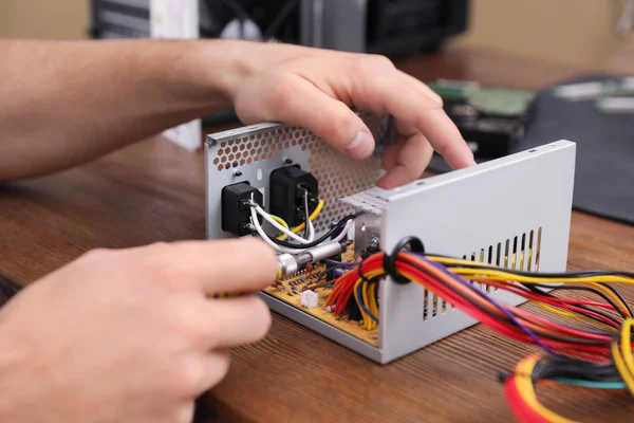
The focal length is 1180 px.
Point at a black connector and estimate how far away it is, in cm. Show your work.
Position in the image: (293, 194)
Edges: (292, 225), (294, 165)
Apparent size = √((294 - 292)² + (225 - 165)²) = 60 px
Actual size ≈ 3.6 cm
Distance from the camera = focal length · actual size / apparent size = 1180 · 3.6 / 60 = 70.8 cm
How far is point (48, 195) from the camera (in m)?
0.849
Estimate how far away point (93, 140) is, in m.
0.840
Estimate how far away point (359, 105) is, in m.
0.759
